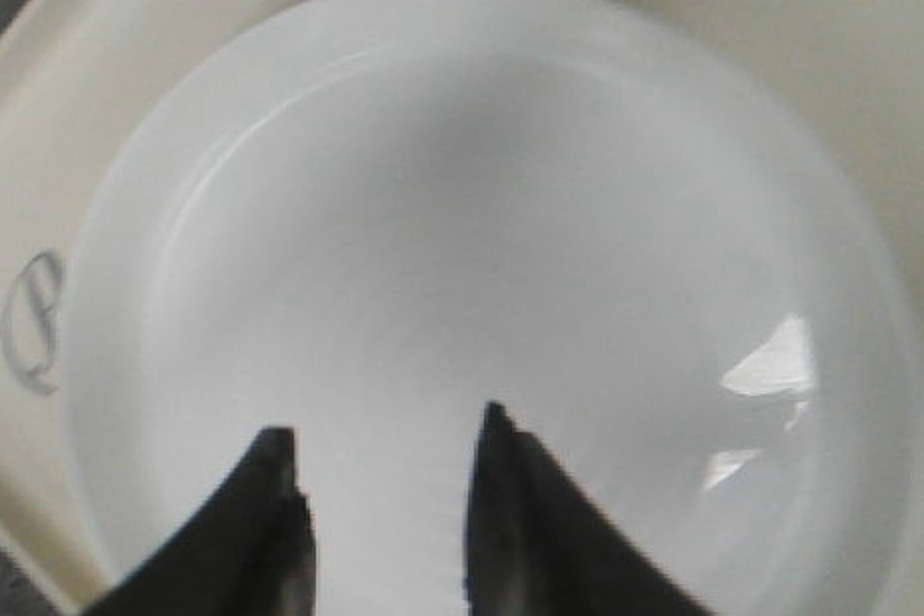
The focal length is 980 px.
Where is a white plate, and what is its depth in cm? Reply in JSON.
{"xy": [435, 197], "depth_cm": 22.1}
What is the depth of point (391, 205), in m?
0.22
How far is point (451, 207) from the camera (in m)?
0.22
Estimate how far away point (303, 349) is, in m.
0.23
